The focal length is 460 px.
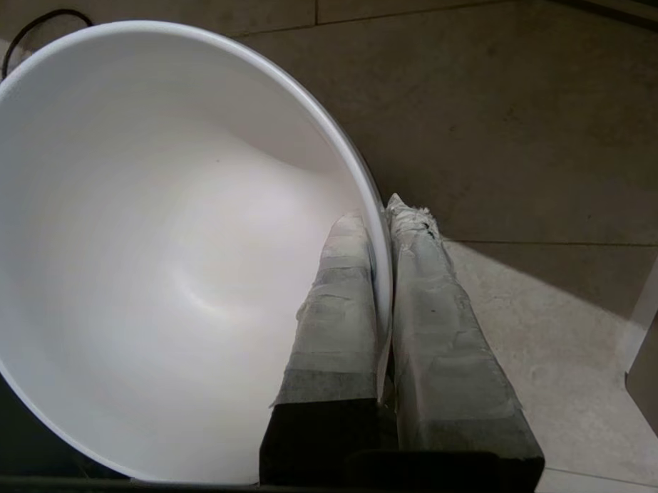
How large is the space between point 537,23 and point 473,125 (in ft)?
0.512

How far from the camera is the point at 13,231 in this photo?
138mm

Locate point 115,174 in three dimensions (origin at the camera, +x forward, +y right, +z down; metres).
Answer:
(0.154, -0.071, -0.024)

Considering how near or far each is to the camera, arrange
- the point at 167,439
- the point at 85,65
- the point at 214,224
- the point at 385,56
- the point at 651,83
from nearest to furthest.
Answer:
the point at 85,65 → the point at 167,439 → the point at 214,224 → the point at 651,83 → the point at 385,56

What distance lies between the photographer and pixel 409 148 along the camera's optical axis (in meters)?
0.692

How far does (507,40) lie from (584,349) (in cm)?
44.5

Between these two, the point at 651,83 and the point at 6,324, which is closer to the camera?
the point at 6,324

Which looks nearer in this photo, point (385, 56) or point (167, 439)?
point (167, 439)

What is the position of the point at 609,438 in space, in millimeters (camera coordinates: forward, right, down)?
(636, 397, 272)

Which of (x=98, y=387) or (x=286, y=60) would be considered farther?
(x=286, y=60)

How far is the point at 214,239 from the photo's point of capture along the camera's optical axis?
17.2 cm

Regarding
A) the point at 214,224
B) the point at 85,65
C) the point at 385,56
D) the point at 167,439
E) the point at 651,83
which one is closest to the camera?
the point at 85,65

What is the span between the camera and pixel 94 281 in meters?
0.158

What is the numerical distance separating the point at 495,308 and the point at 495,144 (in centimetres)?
23.8

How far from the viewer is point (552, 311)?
64.7cm

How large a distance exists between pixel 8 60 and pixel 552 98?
999 mm

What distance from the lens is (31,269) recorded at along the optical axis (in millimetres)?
144

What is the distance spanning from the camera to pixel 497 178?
2.141 feet

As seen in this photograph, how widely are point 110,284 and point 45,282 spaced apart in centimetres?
2.0

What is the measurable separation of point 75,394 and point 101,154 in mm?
74

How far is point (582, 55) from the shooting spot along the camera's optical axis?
600 millimetres

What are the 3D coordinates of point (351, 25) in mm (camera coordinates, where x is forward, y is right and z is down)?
(703, 35, -339)

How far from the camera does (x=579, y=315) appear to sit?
2.082 ft
